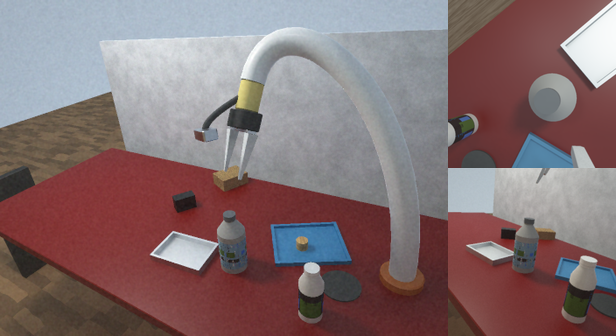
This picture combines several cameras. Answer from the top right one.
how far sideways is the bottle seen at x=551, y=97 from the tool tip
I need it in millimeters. 37 millimeters right, more or less.
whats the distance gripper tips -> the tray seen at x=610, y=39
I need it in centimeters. That's about 30.5 centimeters.
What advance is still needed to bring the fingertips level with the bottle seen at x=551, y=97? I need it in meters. About 0.098 meters along the axis.
